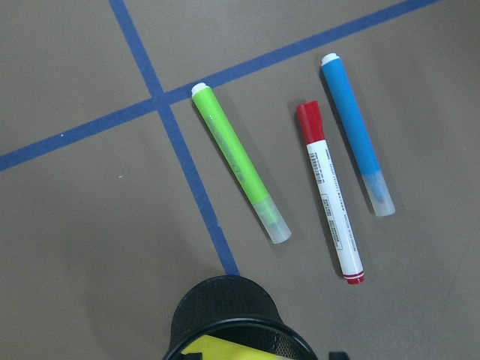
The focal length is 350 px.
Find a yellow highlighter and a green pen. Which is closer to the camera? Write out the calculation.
Yellow highlighter: pixel (214, 348), depth ≈ 21.0 cm
Green pen: pixel (204, 97), depth ≈ 25.4 cm
Comparison: 21.0 < 25.4
Closer: yellow highlighter
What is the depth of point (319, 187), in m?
0.269
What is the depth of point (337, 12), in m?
0.281
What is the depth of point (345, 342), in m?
0.275
